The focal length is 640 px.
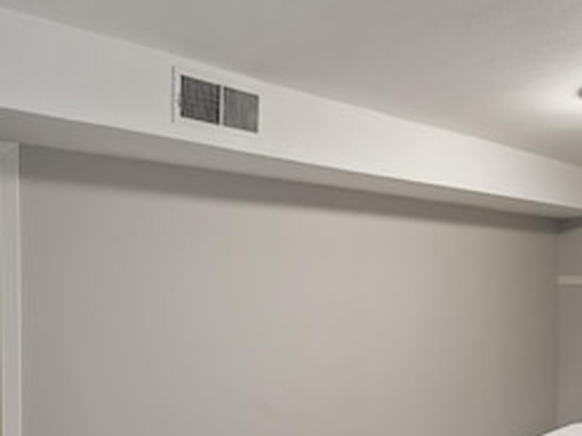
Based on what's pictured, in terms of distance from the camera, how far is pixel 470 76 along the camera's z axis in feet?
8.09

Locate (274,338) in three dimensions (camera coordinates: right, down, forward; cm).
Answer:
(-6, 60, 321)

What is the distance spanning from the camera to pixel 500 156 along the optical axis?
3573 millimetres

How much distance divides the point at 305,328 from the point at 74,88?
158 centimetres

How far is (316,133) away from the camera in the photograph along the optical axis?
9.42ft

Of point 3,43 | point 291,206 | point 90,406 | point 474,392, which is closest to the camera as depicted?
point 3,43

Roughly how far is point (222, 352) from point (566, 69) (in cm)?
192

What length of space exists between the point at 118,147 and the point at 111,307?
65cm

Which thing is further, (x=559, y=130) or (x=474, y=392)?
(x=474, y=392)

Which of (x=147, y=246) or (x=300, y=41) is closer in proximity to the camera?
(x=300, y=41)

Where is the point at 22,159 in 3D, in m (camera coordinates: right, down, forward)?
(-0.94, -0.20, 2.69)

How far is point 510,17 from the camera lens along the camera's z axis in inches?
75.4

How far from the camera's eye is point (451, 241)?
3.99 m

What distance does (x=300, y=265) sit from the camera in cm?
334

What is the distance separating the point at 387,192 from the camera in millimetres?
3565

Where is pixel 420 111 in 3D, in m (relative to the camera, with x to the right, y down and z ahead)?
(0.63, -0.49, 3.02)

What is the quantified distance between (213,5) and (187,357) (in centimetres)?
155

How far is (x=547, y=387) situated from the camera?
14.8 ft

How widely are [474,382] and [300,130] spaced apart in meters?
2.22

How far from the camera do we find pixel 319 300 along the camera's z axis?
133 inches

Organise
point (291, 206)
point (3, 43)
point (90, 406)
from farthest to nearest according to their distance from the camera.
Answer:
point (291, 206) → point (90, 406) → point (3, 43)

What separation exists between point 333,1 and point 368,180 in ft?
4.52

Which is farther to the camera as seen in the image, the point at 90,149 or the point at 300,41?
the point at 90,149
